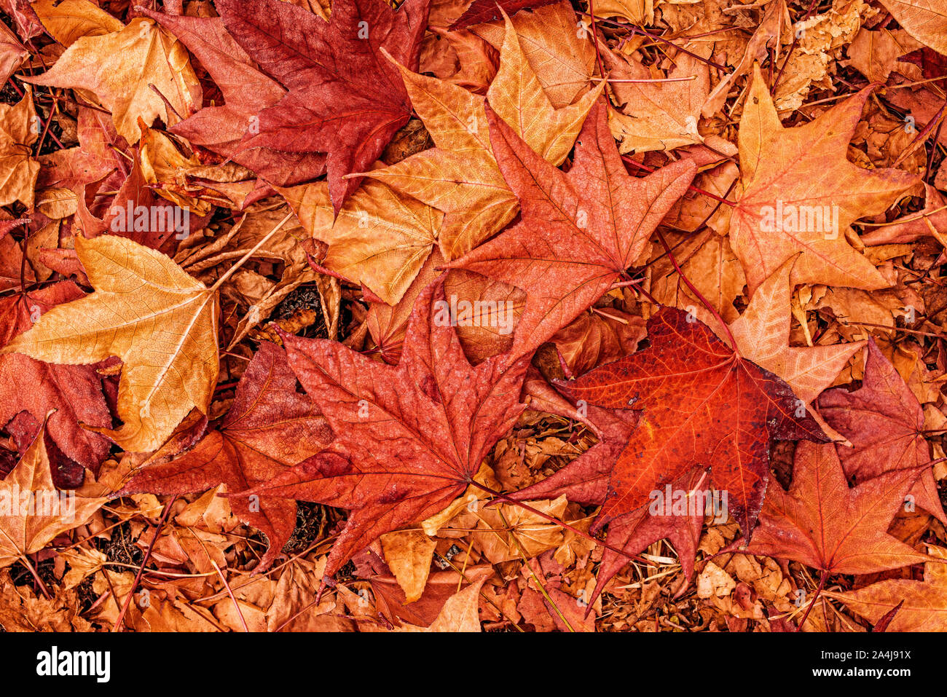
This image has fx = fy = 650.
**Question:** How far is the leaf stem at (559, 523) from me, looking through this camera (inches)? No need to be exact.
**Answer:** 11

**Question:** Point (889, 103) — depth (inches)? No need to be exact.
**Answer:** 11

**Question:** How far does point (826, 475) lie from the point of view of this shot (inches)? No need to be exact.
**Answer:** 11

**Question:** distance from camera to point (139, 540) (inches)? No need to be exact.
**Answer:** 12

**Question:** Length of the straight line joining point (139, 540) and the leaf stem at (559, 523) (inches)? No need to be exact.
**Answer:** 8

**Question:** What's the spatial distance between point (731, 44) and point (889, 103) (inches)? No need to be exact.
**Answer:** 3

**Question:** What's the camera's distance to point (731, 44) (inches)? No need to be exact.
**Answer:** 11

